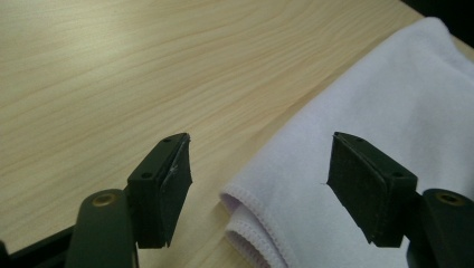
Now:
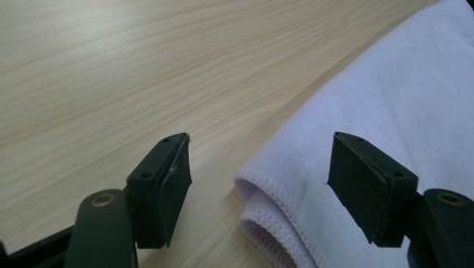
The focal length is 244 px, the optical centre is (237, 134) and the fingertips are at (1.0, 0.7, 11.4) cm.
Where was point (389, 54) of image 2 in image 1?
[369, 73]
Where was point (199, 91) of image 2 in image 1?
[191, 113]
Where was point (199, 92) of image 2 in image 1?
[191, 114]
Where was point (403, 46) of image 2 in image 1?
[381, 65]
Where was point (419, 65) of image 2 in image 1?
[399, 82]
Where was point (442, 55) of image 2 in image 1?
[420, 72]
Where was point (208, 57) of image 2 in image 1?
[199, 81]
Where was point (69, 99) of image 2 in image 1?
[71, 125]
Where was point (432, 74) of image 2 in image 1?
[411, 90]
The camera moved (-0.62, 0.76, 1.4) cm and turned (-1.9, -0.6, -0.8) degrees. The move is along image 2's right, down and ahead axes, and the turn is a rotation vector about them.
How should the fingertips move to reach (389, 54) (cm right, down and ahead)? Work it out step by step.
In image 1: (369, 73)
Lens distortion: small
With the camera's turn undone = (369, 73) rotated by (1.9, 0.6, 0.8) degrees = (374, 66)
Shift in x = 374 - 389 = -15 px
Pixels from centre = 374 - 237 = 137 px
Depth = (focal length * move right - pixels from centre * move ahead) / shift = (244 * (-0.62) - 137 * 1.4) / (-15) = (-151.28 - 191.8) / (-15) = -343.08 / (-15) = 22.9 cm
Right of the camera: about 14.5 cm
Down from the camera: about -7.6 cm
From the fingertips = (right, down, depth) - fingertips = (14.5, -7.6, 22.9) - (1.0, 0.7, 11.4) = (13.5, -8.3, 11.5) cm
Between the fingers? no
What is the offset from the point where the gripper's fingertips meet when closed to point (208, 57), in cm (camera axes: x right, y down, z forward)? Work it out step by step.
In image 1: (199, 81)
Lens distortion: small
With the camera's turn undone = (199, 81) rotated by (1.9, 0.6, 0.8) degrees = (202, 72)
Shift in y = 72 - 57 = 15 px
Pixels from centre = 72 - 134 = -62 px
Depth = (focal length * move down - pixels from centre * move ahead) / shift = (244 * 0.76 - (-62) * 1.4) / 15 = (185.44 - (-86.8)) / 15 = 272.24 / 15 = 18.1 cm
Right of the camera = (x - centre x) * depth / focal length = (208 - 237) * 18.1 / 244 = -2.2 cm
Down from the camera = (y - centre y) * depth / focal length = (57 - 134) * 18.1 / 244 = -5.7 cm
From the fingertips = (right, down, depth) - fingertips = (-2.2, -5.7, 18.1) - (1.0, 0.7, 11.4) = (-3.2, -6.4, 6.7) cm
Between the fingers? no
